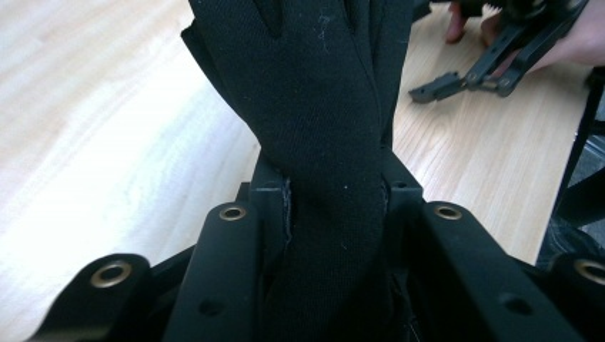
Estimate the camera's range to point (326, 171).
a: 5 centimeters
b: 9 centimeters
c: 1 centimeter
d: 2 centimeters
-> b
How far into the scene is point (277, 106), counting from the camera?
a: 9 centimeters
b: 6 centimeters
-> a
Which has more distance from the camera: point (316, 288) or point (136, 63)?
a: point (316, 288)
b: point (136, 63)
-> b
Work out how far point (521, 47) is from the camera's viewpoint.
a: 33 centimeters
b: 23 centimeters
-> b
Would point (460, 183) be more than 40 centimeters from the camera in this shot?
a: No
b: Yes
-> a
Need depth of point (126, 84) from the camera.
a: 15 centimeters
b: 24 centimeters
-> b
